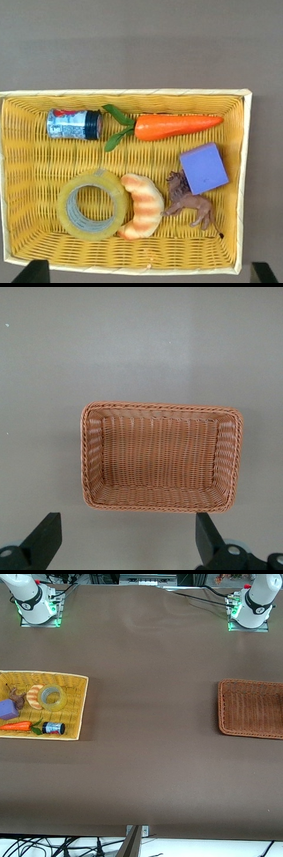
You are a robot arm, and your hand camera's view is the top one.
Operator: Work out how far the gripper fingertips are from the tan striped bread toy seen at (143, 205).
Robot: 40 cm
